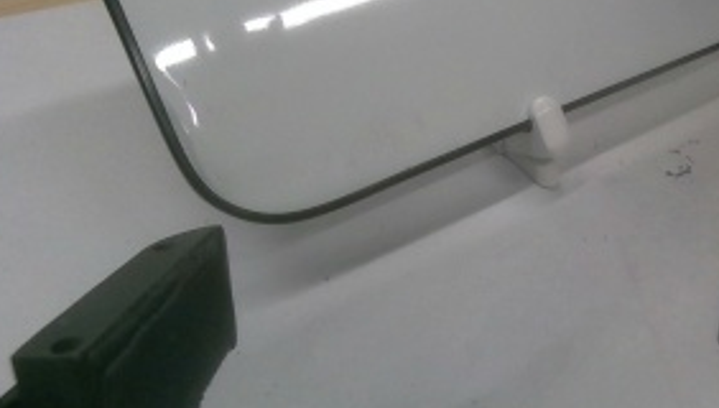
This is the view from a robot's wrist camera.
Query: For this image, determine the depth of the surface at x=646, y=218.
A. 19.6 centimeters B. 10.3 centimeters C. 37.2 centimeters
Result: A. 19.6 centimeters
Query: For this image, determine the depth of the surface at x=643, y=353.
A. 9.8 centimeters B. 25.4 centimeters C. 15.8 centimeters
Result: C. 15.8 centimeters
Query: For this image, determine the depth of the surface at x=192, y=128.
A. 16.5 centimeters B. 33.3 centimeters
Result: A. 16.5 centimeters
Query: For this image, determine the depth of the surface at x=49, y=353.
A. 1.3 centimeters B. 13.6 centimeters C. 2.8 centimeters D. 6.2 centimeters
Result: D. 6.2 centimeters
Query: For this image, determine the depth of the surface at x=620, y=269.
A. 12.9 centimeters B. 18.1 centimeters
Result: B. 18.1 centimeters
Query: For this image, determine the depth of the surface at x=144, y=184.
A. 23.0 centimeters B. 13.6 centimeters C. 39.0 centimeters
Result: A. 23.0 centimeters
